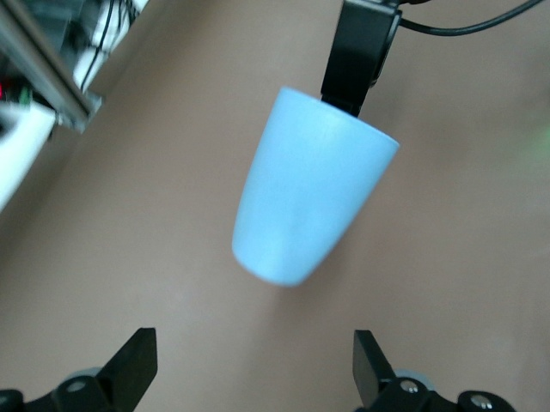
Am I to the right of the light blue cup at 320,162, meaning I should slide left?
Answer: no
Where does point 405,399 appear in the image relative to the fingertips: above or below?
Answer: below
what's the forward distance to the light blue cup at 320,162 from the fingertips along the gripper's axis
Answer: 6.4 cm
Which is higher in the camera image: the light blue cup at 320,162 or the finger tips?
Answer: the light blue cup at 320,162
